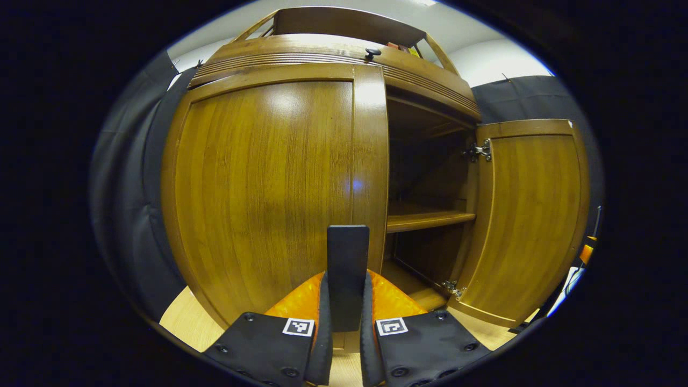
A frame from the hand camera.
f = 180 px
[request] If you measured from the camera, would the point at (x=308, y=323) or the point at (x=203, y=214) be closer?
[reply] The point at (x=308, y=323) is nearer.
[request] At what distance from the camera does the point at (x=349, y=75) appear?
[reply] That's 5.8 inches.
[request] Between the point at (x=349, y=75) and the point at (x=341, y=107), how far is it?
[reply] Around 2.0 inches, point to point.
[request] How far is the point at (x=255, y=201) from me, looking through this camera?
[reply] Roughly 6.1 inches from the viewpoint.
